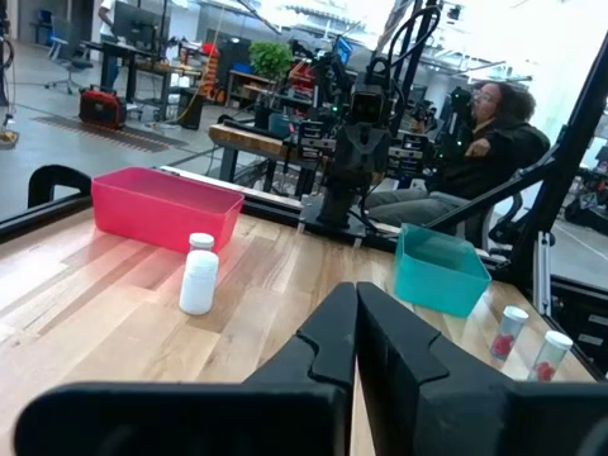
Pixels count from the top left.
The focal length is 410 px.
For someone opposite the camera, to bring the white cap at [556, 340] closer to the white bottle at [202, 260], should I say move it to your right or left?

right

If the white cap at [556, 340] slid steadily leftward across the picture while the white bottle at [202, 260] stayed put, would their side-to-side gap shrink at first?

yes

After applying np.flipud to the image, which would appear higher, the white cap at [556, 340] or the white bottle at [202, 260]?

the white cap

